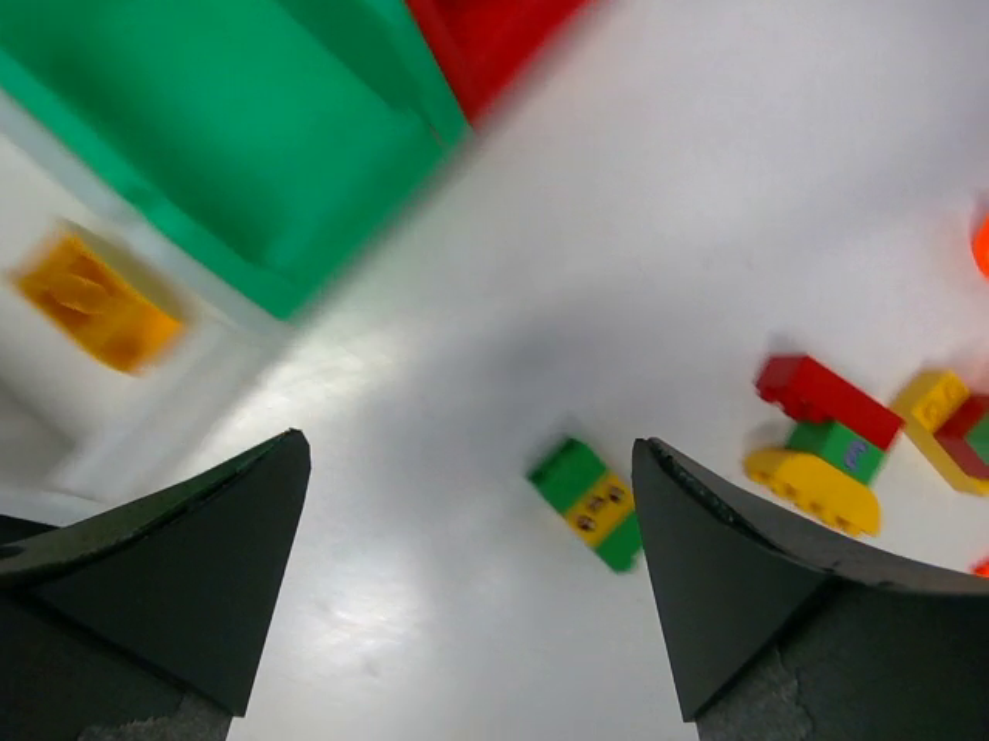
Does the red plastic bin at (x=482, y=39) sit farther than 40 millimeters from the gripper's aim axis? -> No.
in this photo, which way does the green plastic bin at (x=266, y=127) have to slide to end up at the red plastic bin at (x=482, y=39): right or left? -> Right.
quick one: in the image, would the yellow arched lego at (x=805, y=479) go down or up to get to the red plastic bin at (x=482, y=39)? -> Up.
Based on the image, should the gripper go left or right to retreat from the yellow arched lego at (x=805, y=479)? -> Left.
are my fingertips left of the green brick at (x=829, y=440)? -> Yes.
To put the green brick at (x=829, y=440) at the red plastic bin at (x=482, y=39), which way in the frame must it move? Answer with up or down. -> Up.
